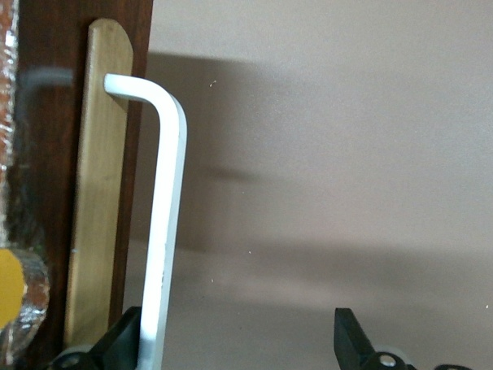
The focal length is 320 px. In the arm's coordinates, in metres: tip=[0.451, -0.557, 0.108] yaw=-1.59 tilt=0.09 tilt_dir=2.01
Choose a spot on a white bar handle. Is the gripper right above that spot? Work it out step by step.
White bar handle: at (133, 89)
Where the gripper would land: (262, 251)
Gap right in the picture: about -0.036 m
Gap up in the picture: about 0.110 m
Picture right, in the arm's axes = (cos(yaw), sin(yaw)) = (cos(-1.59), sin(-1.59)) = (-0.019, -1.000)
Picture up, in the arm's axes = (-sin(yaw), cos(yaw)) = (1.000, -0.019)
Move = gap right * picture right + gap up * picture up = -0.036 * (-0.019, -1.000) + 0.110 * (1.000, -0.019) = (0.111, 0.034) m
Goal = tip + move = (0.451, -0.557) + (0.111, 0.034) = (0.562, -0.523) m
Distance to move = sqrt(0.111^2 + 0.034^2) = 0.116 m
Lined up (within 0.02 m)? 0.116 >= 0.02, so no
